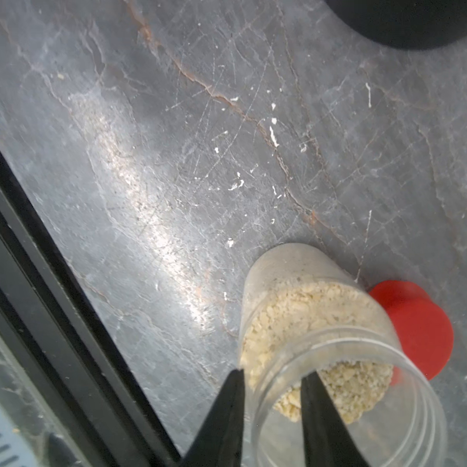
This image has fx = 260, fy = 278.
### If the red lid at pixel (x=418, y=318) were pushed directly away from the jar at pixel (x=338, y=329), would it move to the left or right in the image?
right

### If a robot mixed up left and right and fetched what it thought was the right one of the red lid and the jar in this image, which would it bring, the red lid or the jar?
the jar

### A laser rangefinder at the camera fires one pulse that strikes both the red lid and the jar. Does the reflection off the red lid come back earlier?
no

